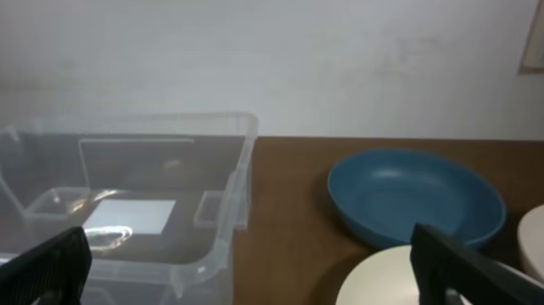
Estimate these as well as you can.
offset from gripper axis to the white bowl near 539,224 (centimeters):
33.8 to the right / 18.1 down
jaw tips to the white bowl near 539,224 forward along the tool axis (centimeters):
21.4
